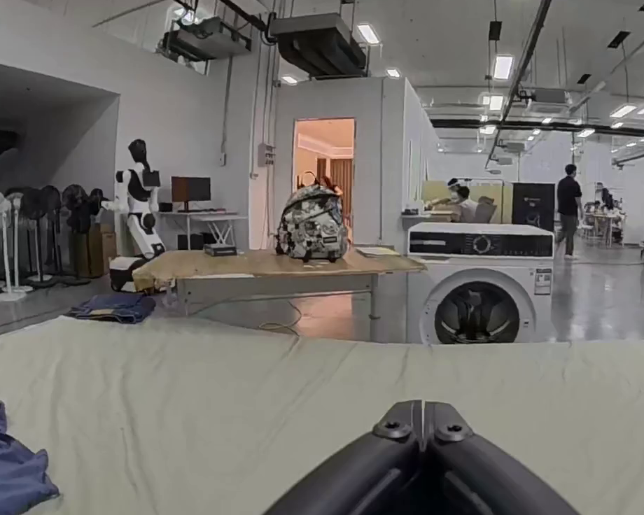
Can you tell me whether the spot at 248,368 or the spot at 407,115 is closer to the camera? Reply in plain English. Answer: the spot at 248,368
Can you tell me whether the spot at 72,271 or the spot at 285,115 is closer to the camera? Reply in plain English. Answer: the spot at 72,271
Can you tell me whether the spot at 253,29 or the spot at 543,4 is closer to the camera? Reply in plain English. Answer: the spot at 543,4
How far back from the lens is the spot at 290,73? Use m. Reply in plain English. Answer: That's 6.94 m.
